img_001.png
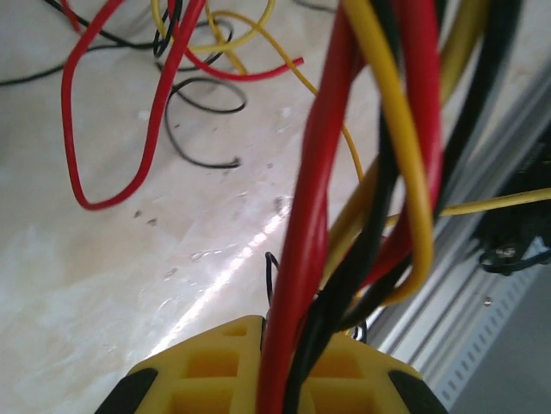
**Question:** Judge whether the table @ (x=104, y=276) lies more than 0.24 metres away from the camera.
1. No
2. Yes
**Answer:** 1

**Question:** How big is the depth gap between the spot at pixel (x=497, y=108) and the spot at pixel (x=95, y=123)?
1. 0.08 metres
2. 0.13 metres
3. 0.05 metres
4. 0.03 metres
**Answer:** 2

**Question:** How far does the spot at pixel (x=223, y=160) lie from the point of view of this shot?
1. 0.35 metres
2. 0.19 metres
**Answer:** 2

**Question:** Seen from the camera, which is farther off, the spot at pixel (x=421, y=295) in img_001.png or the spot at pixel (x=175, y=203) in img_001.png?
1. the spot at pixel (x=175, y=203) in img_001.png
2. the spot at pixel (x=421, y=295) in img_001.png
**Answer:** 2

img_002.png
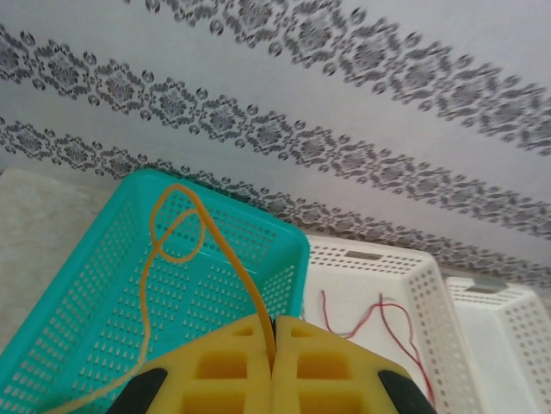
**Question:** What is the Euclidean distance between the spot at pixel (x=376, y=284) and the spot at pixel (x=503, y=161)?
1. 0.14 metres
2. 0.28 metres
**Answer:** 2

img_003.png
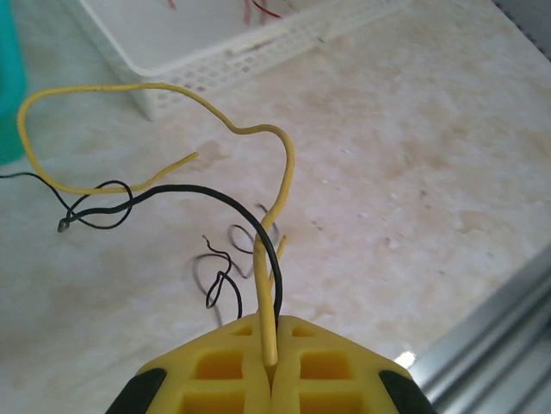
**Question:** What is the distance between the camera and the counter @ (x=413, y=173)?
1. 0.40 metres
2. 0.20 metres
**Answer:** 1

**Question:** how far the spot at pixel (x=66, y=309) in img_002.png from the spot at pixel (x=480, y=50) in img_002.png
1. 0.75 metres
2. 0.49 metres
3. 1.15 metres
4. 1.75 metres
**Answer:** 2

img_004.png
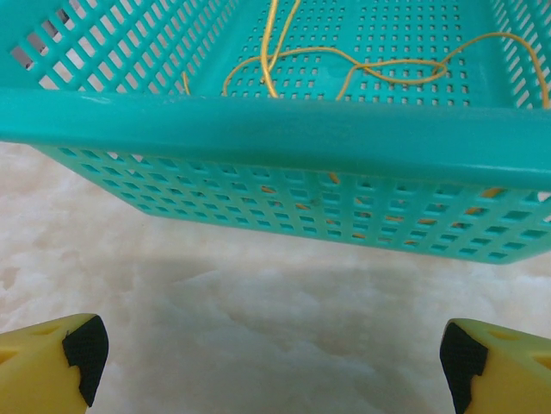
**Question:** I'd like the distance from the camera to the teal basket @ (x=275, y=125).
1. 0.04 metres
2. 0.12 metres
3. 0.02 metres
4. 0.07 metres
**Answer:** 4

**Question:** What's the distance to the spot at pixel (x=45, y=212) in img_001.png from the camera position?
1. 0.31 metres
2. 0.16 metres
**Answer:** 2

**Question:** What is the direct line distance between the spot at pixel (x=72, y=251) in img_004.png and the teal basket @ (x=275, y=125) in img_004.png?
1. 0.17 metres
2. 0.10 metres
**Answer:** 1

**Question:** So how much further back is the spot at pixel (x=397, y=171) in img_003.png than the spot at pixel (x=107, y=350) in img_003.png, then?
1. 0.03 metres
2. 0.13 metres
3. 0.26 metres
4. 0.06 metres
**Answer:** 2

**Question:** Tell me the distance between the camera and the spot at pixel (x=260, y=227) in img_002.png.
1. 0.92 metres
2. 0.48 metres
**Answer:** 2

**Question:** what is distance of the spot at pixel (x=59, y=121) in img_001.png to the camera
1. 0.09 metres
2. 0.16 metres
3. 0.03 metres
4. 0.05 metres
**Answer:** 2

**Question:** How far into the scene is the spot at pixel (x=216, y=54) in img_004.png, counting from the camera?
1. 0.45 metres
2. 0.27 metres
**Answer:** 2

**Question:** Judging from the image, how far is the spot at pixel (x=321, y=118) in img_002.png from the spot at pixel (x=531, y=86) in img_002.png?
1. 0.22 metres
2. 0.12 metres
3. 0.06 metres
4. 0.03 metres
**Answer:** 1

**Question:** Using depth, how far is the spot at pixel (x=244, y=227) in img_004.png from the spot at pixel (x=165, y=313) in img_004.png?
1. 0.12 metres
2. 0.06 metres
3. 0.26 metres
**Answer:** 2

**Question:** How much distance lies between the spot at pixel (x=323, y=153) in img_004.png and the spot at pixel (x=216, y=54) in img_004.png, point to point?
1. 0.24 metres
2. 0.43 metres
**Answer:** 1

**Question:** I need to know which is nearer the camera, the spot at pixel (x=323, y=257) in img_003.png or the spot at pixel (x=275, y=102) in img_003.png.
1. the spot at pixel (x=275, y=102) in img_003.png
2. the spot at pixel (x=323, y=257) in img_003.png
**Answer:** 2

